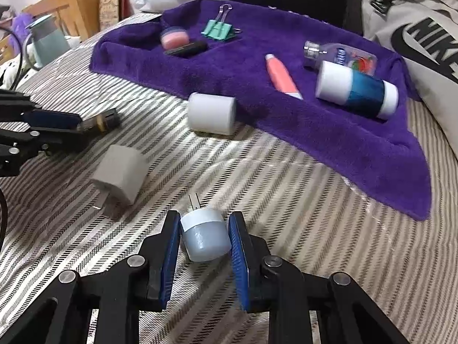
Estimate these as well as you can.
Prompt: Could a parallel gripper set to 10 mm close around the plug-in light?
Response: Nope.

